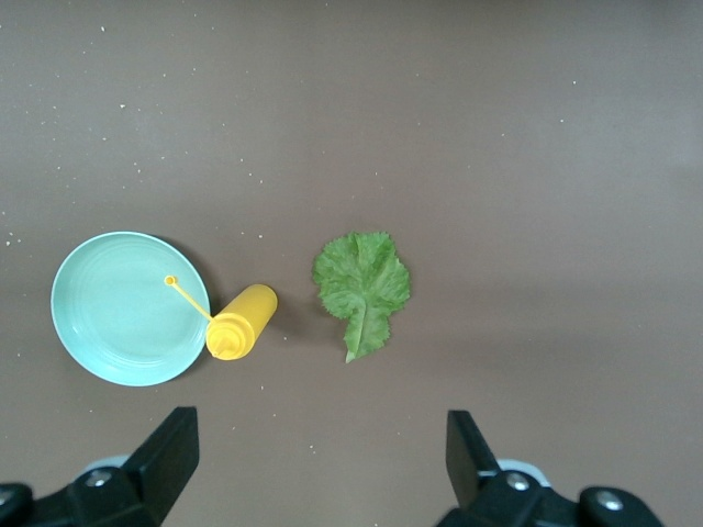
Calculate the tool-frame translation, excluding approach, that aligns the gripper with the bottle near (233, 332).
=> 10.0 cm left; 2.9 cm down
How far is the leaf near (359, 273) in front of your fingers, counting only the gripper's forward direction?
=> 37.1 cm
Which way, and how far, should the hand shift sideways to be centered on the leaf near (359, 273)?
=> 2.1 cm right
